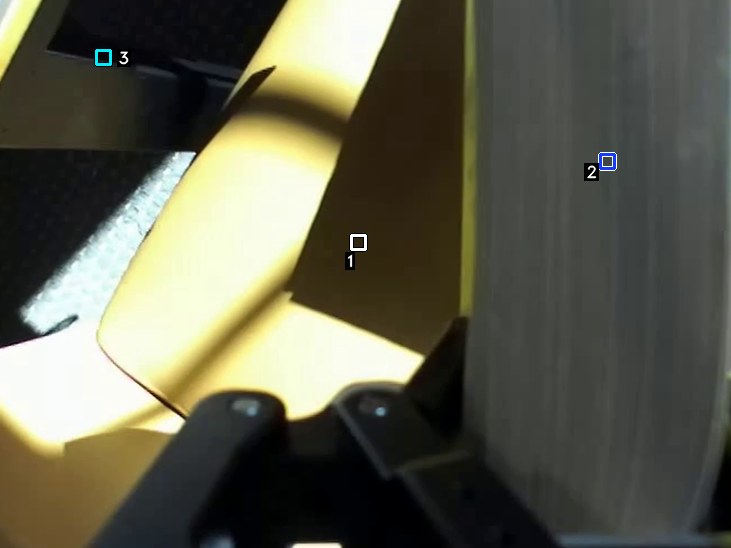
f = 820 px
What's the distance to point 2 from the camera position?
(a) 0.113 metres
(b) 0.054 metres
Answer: (a)
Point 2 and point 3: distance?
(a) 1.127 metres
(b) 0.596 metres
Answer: (b)
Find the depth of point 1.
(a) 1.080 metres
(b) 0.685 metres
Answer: (b)
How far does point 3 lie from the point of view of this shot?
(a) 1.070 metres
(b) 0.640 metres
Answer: (b)
